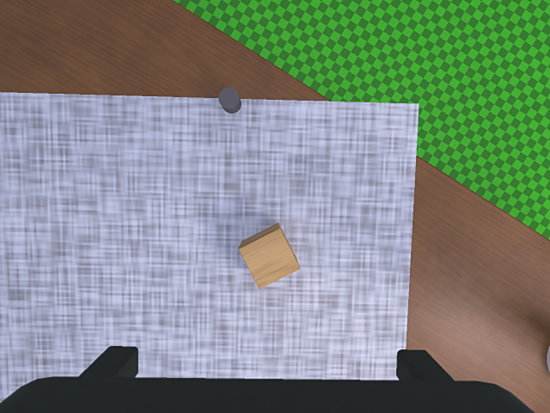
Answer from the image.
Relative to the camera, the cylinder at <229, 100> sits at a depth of 41 cm.
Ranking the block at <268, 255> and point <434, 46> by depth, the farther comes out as point <434, 46>.
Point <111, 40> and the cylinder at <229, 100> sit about 16 cm from each other.
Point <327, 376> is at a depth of 47 cm.
